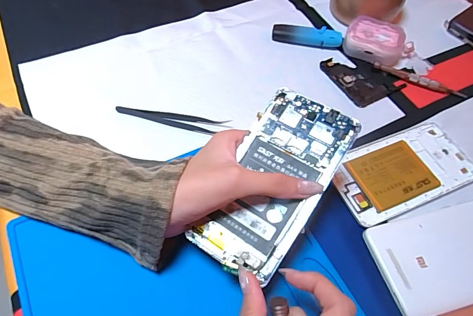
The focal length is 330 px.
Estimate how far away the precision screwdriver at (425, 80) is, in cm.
38.2
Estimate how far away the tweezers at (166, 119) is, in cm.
33.8
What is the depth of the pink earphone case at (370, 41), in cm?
39.8
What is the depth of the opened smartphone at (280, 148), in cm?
24.8
